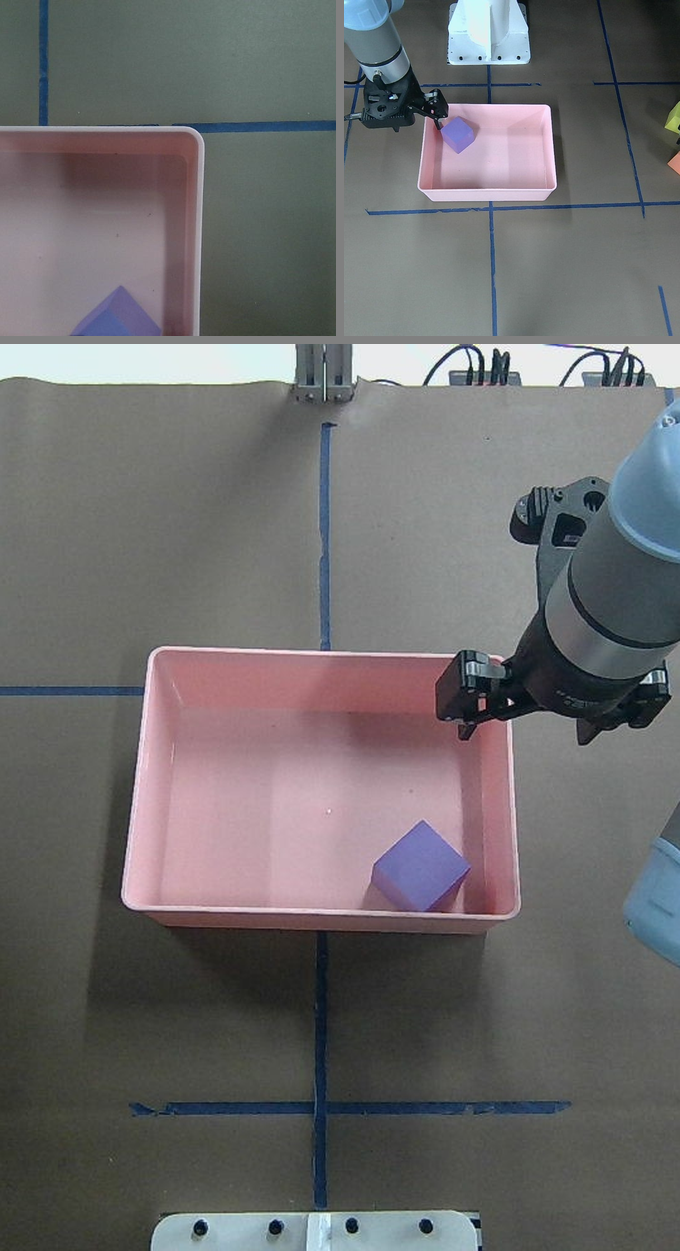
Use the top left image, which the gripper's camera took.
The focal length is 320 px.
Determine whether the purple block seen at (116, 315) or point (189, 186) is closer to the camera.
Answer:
The purple block seen at (116, 315)
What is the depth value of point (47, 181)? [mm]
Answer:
342 mm
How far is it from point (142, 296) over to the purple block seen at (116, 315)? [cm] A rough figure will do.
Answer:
6 cm
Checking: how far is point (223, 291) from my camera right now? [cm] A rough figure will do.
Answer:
33 cm
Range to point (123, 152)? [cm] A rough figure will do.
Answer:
34 cm
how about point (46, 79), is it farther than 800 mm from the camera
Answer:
No
